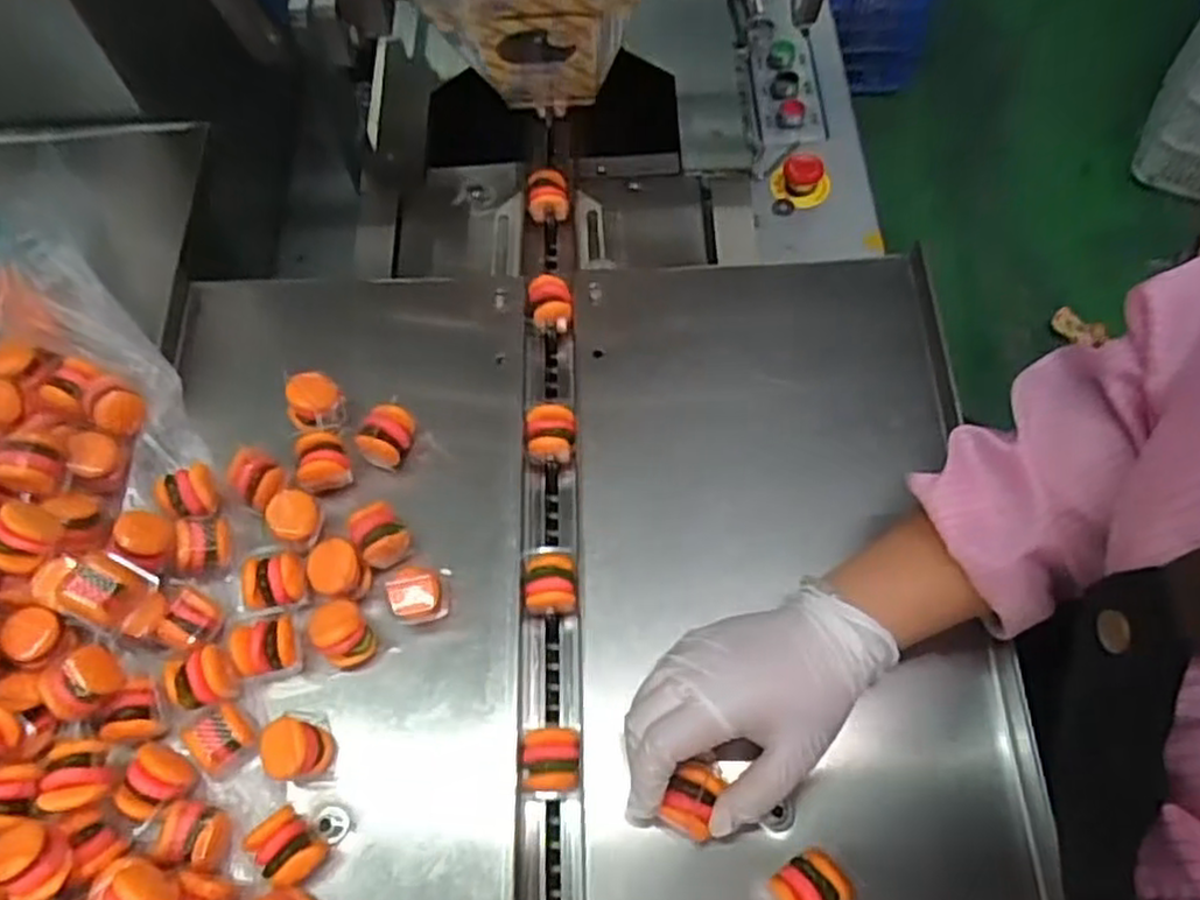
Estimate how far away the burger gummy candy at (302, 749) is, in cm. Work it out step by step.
Edge pixels: (259, 749), (336, 749)
Physical span ~ 4.1 cm
Apparent span = 336 - 259 = 77 px
Focal length ~ 830 px
Depth = focal length * physical span / apparent span = 830 * 4.1 / 77 = 44.2 cm
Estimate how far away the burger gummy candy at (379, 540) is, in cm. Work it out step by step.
Edge pixels: (360, 507), (398, 563)
Physical span ~ 4.0 cm
Apparent span = sqrt((398 - 360)**2 + (563 - 507)**2) = 68 px
Depth = focal length * physical span / apparent span = 830 * 4.0 / 68 = 48.8 cm
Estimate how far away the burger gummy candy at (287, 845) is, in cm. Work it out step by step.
Edge pixels: (260, 822), (312, 878)
Physical span ~ 3.8 cm
Apparent span = sqrt((312 - 260)**2 + (878 - 822)**2) = 76 px
Depth = focal length * physical span / apparent span = 830 * 3.8 / 76 = 41.5 cm
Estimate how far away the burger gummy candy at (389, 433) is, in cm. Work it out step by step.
Edge pixels: (386, 402), (386, 470)
Physical span ~ 4.2 cm
Apparent span = 470 - 402 = 68 px
Depth = focal length * physical span / apparent span = 830 * 4.2 / 68 = 51.3 cm
